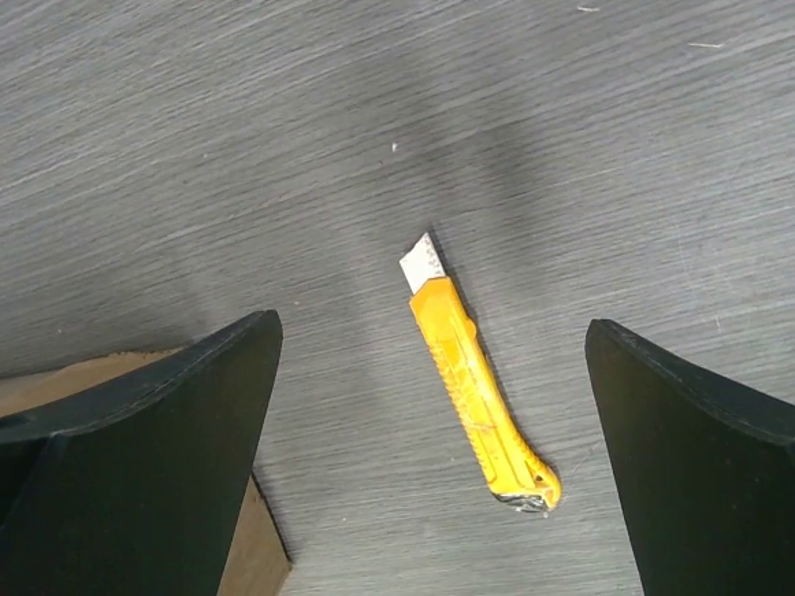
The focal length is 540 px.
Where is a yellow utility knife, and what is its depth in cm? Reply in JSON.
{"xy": [522, 480], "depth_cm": 25.8}
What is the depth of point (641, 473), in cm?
10.9
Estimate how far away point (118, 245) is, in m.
0.275
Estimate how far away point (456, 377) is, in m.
0.247
